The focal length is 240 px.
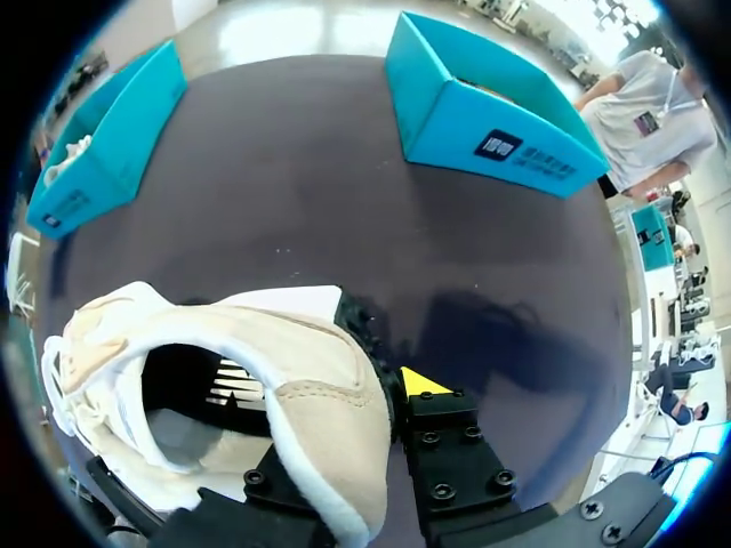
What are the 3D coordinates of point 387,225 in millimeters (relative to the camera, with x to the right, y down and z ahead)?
(7, -63, 269)

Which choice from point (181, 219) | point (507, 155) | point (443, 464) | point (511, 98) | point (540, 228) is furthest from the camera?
point (511, 98)

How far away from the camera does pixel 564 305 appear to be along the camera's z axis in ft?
1.036

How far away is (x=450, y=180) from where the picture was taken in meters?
0.304

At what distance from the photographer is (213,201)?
22.8 centimetres

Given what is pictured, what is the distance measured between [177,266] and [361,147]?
275mm

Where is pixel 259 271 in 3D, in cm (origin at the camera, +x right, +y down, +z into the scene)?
(-12.7, -1.0, 22.8)

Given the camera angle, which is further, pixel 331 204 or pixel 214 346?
pixel 331 204

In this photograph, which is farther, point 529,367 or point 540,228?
point 540,228

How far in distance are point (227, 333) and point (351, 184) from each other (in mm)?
244

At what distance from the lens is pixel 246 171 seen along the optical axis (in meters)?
0.244

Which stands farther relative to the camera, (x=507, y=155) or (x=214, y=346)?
(x=507, y=155)

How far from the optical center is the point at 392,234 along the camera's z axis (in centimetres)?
26.8

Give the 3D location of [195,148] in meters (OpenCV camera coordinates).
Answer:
(-0.269, -0.192, 0.231)

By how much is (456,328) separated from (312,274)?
0.170 metres

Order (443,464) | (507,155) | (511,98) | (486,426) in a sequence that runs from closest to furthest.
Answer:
(443,464) < (486,426) < (507,155) < (511,98)

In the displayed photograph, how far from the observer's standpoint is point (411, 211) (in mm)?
279

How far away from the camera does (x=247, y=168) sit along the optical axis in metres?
0.245

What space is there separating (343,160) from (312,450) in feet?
0.986

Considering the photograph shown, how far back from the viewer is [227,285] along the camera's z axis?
0.217 metres

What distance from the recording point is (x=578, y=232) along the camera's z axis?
367 mm

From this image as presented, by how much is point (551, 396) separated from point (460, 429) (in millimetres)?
340

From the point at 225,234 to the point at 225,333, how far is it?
0.704 feet
